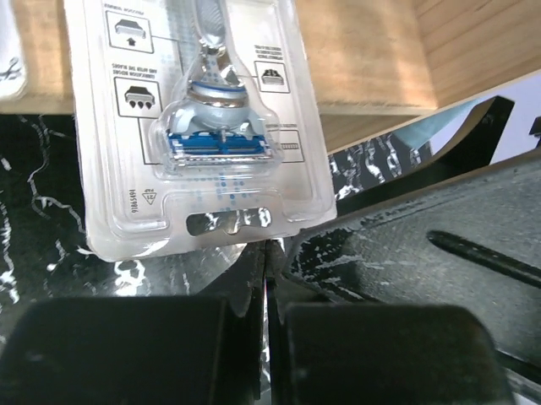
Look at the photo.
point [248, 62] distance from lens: 5.9 in
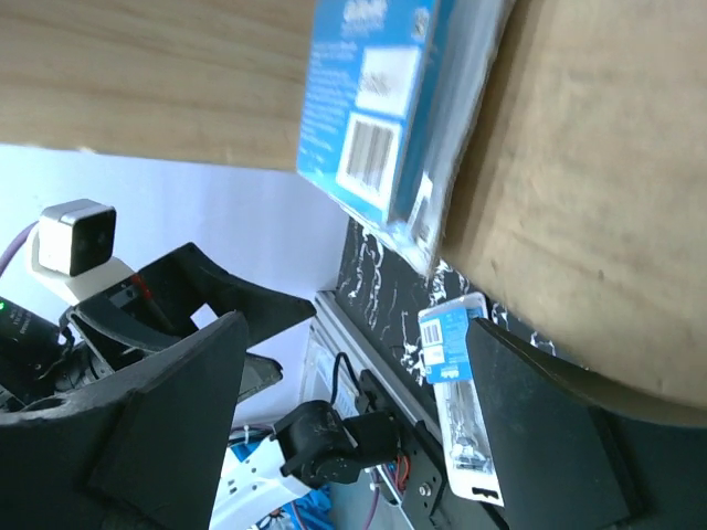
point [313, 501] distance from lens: 28.7 in
